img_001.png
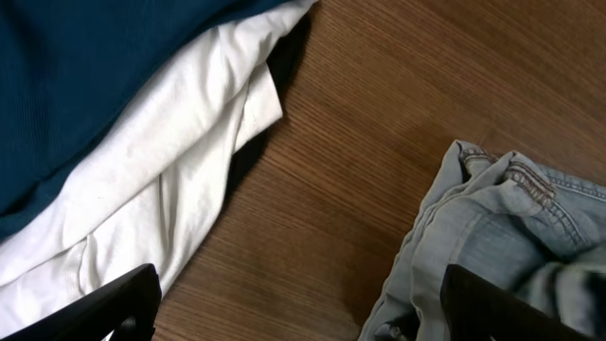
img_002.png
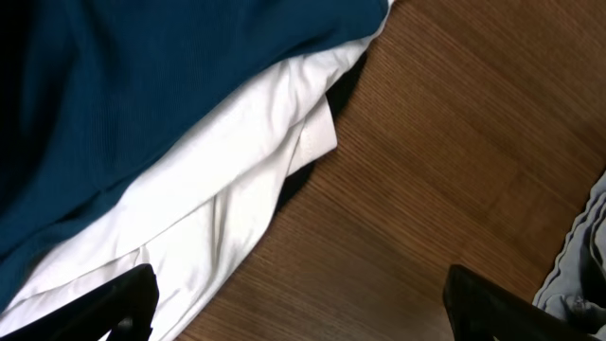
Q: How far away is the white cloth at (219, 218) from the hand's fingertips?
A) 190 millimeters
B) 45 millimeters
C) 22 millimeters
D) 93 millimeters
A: D
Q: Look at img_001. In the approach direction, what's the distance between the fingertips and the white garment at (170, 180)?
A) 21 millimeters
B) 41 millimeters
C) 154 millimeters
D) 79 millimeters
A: D
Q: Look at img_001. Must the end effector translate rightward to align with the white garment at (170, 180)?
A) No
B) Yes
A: A
